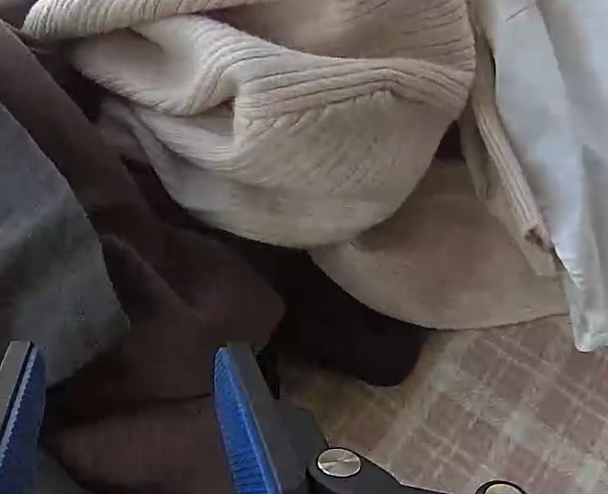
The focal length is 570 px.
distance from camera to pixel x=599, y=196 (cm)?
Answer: roughly 19 cm
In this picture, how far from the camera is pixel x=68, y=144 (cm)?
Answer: roughly 15 cm
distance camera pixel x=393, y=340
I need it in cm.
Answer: roughly 22 cm
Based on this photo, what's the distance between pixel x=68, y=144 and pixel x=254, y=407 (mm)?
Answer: roughly 105 mm
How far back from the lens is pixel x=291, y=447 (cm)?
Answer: roughly 8 cm
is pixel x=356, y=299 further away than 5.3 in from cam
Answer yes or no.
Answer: yes
